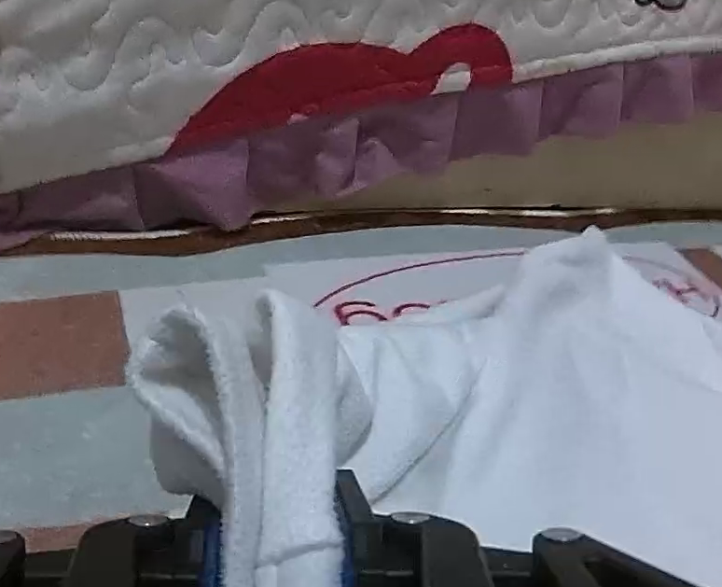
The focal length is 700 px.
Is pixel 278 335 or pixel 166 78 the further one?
pixel 166 78

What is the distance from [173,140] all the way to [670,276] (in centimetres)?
32.2

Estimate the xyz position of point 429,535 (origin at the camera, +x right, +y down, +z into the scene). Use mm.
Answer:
(11, 37, 104)

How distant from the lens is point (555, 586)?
8.8 cm

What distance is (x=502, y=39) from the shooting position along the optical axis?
38.7cm

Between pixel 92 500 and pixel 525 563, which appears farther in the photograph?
pixel 92 500

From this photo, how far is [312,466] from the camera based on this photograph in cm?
13.4

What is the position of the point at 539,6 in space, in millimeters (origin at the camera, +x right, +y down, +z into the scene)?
(109, -169, 386)

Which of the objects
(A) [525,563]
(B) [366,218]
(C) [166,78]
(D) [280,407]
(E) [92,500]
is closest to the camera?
(A) [525,563]

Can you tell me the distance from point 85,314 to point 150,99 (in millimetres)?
111

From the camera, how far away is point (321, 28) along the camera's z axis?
0.347 meters

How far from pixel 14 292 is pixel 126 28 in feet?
0.470

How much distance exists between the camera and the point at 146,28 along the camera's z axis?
0.313 metres

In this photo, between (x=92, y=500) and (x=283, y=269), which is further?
(x=283, y=269)

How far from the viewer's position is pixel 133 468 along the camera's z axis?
24.9cm

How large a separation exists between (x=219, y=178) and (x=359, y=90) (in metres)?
0.089

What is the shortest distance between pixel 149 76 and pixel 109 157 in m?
0.046

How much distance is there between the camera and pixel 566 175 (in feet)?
1.493

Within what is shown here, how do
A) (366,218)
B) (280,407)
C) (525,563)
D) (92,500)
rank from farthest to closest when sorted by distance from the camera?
1. (366,218)
2. (92,500)
3. (280,407)
4. (525,563)

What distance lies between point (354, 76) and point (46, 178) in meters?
0.168

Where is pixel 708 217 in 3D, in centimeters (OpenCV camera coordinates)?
(29.5, -6.7, 54.4)

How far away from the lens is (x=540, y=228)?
47.0 cm

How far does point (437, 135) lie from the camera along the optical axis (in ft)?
1.322
